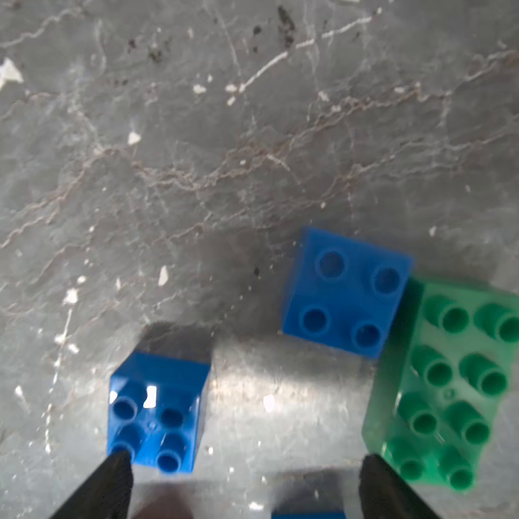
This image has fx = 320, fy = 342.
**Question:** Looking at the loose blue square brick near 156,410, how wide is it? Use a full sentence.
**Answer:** The width of the loose blue square brick near 156,410 is 31 millimeters.

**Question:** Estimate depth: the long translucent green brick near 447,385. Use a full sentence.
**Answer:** Measured from the camera, the long translucent green brick near 447,385 is 101 millimeters away.

